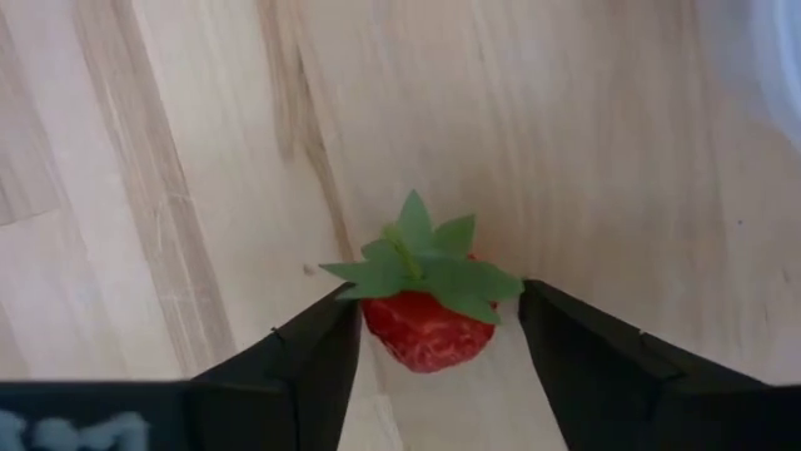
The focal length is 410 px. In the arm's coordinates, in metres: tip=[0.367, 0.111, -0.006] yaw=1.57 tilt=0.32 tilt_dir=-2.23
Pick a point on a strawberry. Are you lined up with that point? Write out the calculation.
Strawberry: pixel (429, 292)
Where the gripper would land: (441, 296)
Offset right in the image ≈ -0.001 m
Offset up in the image ≈ 0.006 m
Image right, in the arm's axes = (cos(yaw), sin(yaw)) = (cos(1.57), sin(1.57)) = (0.001, 1.000)
Image up, in the arm's axes = (-sin(yaw), cos(yaw)) = (-1.000, 0.001)
Move = offset right · image right + offset up · image up = -0.001 · (0.001, 1.000) + 0.006 · (-1.000, 0.001) = (-0.006, -0.001) m
Target = tip + move = (0.367, 0.111) + (-0.006, -0.001) = (0.361, 0.110) m
Distance to move = √((-0.006)² + (-0.001)²) = 0.006 m
Lined up (within 0.02 m)? 0.006 < 0.02, so yes
